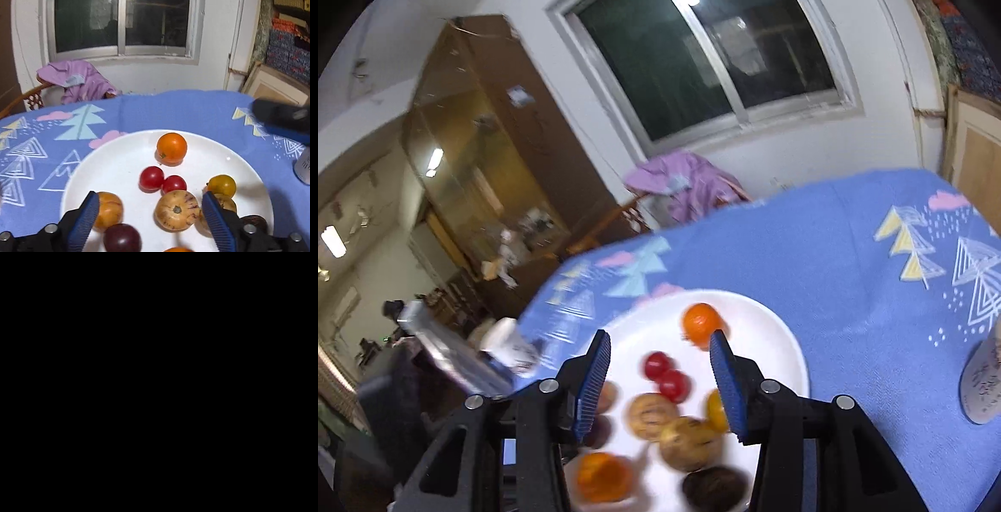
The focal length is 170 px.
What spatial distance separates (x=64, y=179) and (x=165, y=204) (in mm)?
161

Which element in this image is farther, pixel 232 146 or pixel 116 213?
pixel 232 146

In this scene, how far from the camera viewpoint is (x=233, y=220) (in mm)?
75

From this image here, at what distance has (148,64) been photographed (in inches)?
48.44

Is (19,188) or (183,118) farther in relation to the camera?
(183,118)

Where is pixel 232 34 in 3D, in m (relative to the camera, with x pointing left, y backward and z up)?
(-0.636, -1.190, 0.779)

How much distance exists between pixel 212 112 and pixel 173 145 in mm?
241

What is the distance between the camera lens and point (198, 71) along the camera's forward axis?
1.34m

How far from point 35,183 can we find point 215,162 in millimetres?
289

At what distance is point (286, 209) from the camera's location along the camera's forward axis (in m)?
0.19

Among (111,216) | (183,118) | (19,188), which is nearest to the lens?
(111,216)

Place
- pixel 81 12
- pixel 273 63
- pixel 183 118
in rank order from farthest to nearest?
pixel 273 63, pixel 81 12, pixel 183 118

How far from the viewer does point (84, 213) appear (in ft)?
0.27

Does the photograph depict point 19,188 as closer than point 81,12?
Yes

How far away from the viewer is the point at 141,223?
0.18m

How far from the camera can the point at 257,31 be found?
1163 millimetres

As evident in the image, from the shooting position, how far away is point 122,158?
9.98 inches

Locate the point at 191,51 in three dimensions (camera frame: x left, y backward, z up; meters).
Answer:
(-0.303, -1.332, 0.626)

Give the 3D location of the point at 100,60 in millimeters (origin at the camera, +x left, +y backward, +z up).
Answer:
(389, -1158, 486)

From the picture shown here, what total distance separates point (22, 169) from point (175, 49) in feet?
4.42

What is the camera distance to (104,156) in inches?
9.42

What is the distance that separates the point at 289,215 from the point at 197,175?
0.17 m

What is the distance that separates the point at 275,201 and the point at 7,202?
1.392ft
